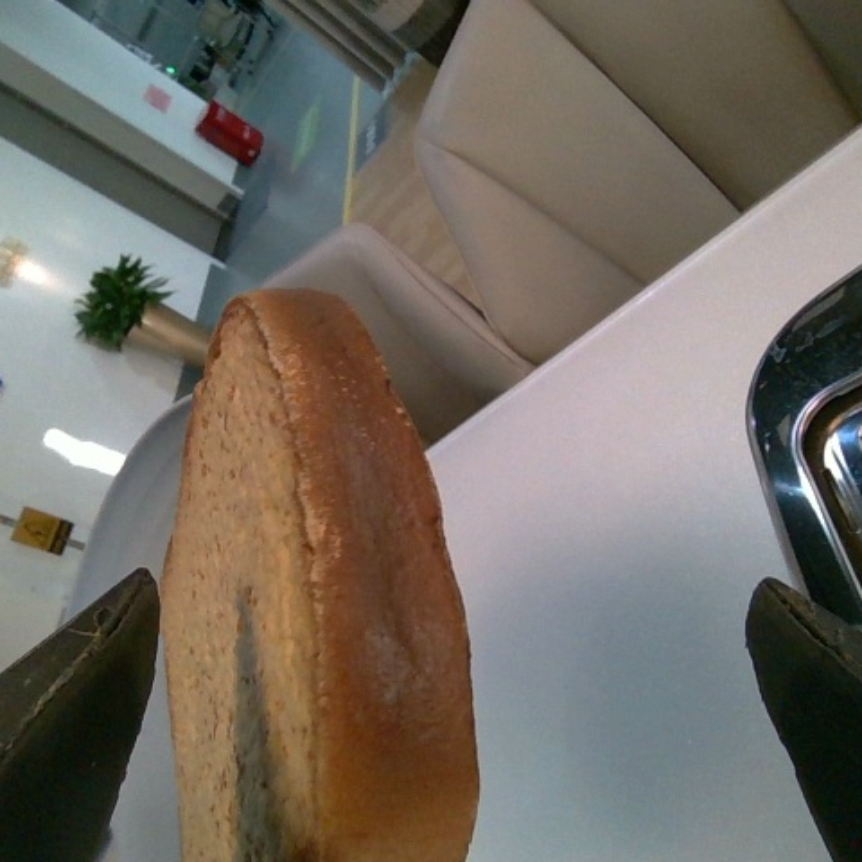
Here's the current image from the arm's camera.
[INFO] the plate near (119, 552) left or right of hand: left
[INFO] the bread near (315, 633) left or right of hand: left
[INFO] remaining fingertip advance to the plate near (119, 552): 14 centimeters
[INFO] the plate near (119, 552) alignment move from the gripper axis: 11 centimeters to the left and 11 centimeters down
